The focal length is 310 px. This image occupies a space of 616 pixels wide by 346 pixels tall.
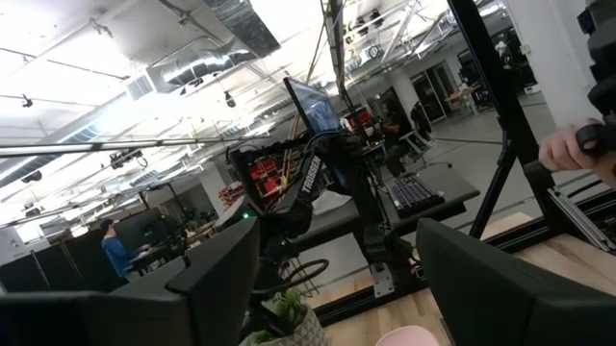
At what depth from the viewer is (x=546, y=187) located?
662 mm

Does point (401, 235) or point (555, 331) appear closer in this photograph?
point (555, 331)

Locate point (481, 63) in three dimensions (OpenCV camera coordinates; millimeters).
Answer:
(351, -230, 636)

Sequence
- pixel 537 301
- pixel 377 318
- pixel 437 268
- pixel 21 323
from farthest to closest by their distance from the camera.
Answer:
pixel 377 318, pixel 437 268, pixel 537 301, pixel 21 323

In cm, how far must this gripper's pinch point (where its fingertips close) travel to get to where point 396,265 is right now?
69.2

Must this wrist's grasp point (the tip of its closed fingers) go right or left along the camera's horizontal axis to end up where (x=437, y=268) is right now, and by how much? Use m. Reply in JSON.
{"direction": "right", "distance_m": 0.027}

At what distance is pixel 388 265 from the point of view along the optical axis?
2.449 ft

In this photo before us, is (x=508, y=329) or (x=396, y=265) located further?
(x=396, y=265)

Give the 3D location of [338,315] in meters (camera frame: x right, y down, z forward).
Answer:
(0.068, 0.346, 0.766)

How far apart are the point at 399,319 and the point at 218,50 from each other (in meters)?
3.909

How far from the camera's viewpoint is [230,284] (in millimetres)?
78

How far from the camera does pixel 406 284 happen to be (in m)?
0.719

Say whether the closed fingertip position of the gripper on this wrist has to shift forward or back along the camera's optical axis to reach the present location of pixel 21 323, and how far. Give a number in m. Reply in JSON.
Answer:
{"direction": "back", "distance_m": 0.074}

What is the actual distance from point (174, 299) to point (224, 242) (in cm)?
3.0

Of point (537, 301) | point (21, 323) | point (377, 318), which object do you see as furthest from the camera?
point (377, 318)

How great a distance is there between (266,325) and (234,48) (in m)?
3.931

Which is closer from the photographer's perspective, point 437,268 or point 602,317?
point 602,317

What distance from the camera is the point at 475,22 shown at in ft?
2.050

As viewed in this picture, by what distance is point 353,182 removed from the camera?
71.9 cm

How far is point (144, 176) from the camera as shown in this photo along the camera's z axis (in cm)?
492.3

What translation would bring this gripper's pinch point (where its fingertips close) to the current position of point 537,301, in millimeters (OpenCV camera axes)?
(32, 4, -53)

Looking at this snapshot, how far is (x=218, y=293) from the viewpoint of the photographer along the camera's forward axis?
0.231 ft

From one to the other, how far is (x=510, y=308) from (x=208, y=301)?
6.3 centimetres

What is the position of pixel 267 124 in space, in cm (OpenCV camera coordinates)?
(-72.3, -85.1, 516.8)

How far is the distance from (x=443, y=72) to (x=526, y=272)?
5544mm

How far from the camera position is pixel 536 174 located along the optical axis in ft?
2.159

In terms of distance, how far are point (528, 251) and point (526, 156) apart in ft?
0.687
